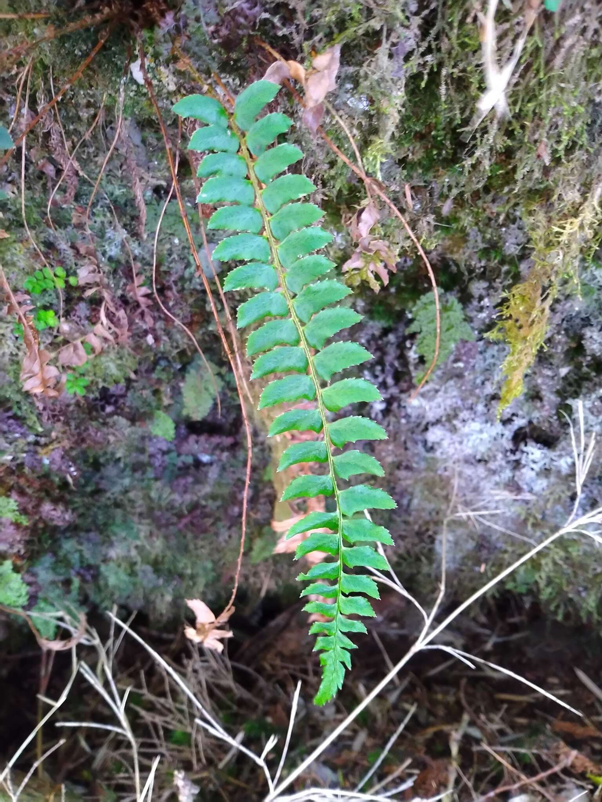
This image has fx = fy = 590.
> depth from camera for the pale dried stem at 162,304
Approximately 0.279 m
> closest to cam between the fern stem at 307,352 and pixel 19,642?
The fern stem at 307,352
> Tell me which of pixel 568,653 and the curled dead leaf at 369,251 is more distant from the lens.
Pixel 568,653
> From the camera, how far is pixel 136,141?
Approximately 0.244 m
> Checking: how far is pixel 531,174 from my camera right now?
Approximately 0.229 m
